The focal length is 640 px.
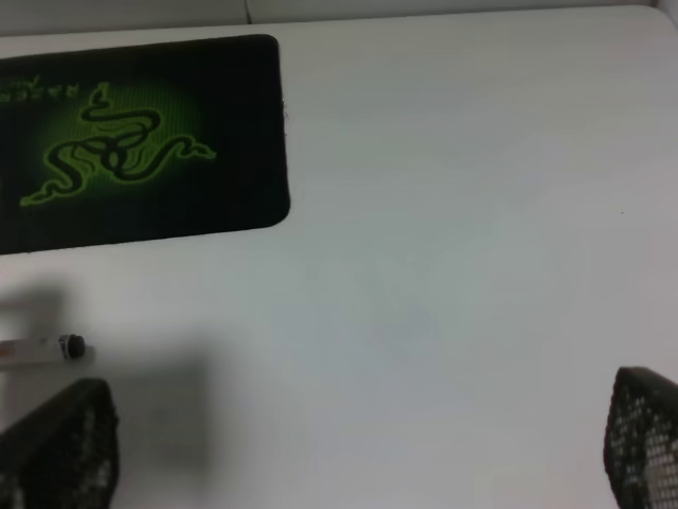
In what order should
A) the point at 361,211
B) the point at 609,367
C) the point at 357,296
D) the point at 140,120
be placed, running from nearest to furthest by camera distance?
the point at 609,367 < the point at 357,296 < the point at 361,211 < the point at 140,120

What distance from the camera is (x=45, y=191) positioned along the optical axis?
0.514 metres

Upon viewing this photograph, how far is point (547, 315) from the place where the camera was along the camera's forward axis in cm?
42.8

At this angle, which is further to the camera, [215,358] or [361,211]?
[361,211]

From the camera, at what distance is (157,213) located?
49.6cm

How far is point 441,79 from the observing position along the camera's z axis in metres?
0.583

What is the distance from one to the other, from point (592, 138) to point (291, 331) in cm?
29.6

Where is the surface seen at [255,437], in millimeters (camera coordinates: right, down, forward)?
(-51, 108, 384)

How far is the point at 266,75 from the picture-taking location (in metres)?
0.597

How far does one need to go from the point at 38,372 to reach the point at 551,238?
1.179 ft

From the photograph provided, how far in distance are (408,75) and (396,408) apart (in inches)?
12.73

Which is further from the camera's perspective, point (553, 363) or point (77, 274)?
point (77, 274)

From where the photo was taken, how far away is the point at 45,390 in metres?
0.409

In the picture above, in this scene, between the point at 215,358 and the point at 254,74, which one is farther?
the point at 254,74

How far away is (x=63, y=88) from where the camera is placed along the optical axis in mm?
593

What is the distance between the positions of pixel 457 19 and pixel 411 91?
118mm

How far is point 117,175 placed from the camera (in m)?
0.521

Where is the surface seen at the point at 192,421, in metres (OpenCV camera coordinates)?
(-0.090, 0.100, 0.392)

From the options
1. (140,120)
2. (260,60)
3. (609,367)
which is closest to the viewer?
(609,367)

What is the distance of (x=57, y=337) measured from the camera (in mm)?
432

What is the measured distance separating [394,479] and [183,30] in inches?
19.07

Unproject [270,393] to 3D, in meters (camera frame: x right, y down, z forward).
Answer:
(-0.044, 0.086, 0.401)

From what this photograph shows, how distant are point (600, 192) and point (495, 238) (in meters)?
0.094
